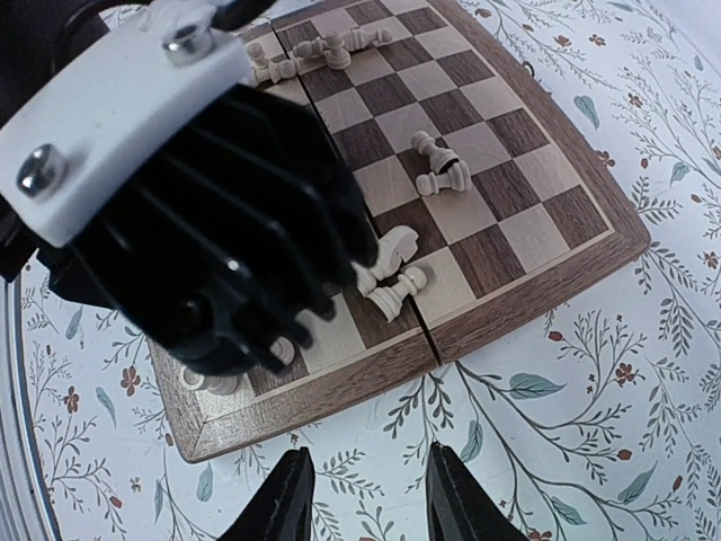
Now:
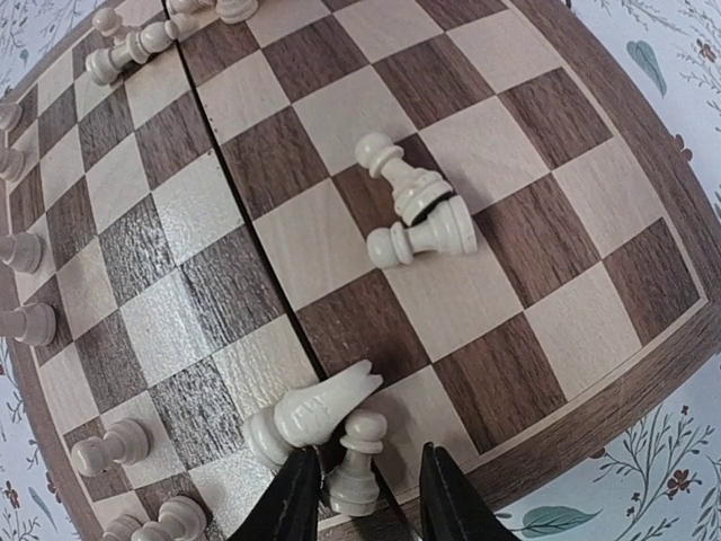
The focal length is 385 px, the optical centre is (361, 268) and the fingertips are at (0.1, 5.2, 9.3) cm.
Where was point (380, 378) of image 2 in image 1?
[421, 241]
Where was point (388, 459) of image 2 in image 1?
[422, 298]
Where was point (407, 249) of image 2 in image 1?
[436, 185]
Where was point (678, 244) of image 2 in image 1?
[591, 198]
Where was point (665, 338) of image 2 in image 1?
[585, 247]
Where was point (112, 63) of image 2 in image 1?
[255, 78]
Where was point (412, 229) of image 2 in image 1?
[439, 175]
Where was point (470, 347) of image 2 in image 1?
[468, 239]
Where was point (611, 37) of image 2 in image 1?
[563, 93]
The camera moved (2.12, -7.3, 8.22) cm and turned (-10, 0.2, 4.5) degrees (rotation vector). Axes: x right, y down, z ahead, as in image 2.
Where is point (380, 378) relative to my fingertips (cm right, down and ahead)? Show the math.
Match in image 1: (421, 241)
Lens distortion: small
Without the rotation = (421, 241) rotated by (10, -0.2, -4.5) degrees = (416, 167)
Disparity in y = 167 - 378 = -211 px
Pixels from centre = 167 - 268 = -101 px
Depth = (focal length * move down - pixels from centre * move ahead) / disparity = (385 * (-7.3) - (-101) * 8.22) / (-211) = (-2810.5 - (-830.22)) / (-211) = -1980.28 / (-211) = 9.4 cm
Right of the camera = (x - centre x) * depth / focal length = (380 - 361) * 9.4 / 385 = 0.5 cm
Down from the camera = (y - centre y) * depth / focal length = (378 - 268) * 9.4 / 385 = 2.7 cm
From the fingertips = (right, down, depth) - fingertips = (0.5, 2.7, 9.4) - (0.1, 5.2, 9.3) = (0.4, -2.5, 0.1) cm
Is that point where the fingertips would close? no
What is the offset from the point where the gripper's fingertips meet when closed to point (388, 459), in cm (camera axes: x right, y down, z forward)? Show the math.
Match in image 1: (422, 298)
Lens distortion: significant, but it mostly cancels in the depth
Without the rotation = (422, 298) rotated by (10, -0.2, -4.5) degrees = (420, 226)
Disparity in y = 226 - 459 = -233 px
Pixels from centre = 226 - 268 = -42 px
Depth = (focal length * move down - pixels from centre * move ahead) / disparity = (385 * (-7.3) - (-42) * 8.22) / (-233) = (-2810.5 - (-345.24)) / (-233) = -2465.26 / (-233) = 10.6 cm
Right of the camera: about 0.8 cm
Down from the camera: about 5.8 cm
From the fingertips = (right, down, depth) - fingertips = (0.8, 5.8, 10.6) - (0.1, 5.2, 9.3) = (0.7, 0.6, 1.3) cm
Is that point where the fingertips would close? maybe
